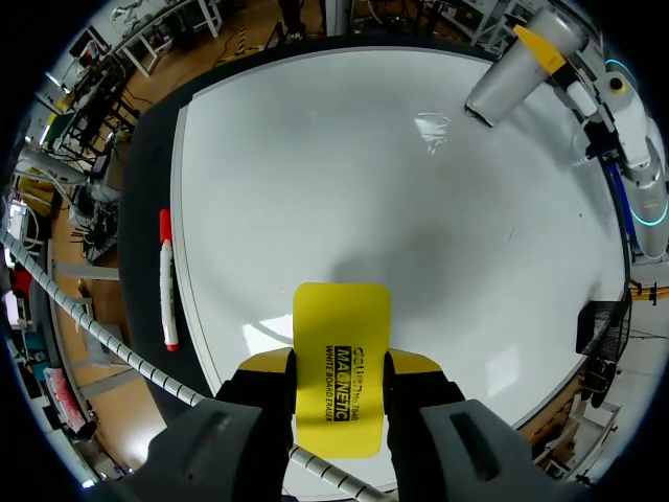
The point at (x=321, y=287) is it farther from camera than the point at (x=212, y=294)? No.
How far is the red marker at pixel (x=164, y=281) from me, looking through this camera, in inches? It's 6.8 inches away.
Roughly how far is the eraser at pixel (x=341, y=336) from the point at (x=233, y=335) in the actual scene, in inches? It comes to 5.0 inches.
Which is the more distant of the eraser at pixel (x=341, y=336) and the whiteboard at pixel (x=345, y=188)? The more distant is the whiteboard.
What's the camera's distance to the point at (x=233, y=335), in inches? 6.8 inches from the camera.
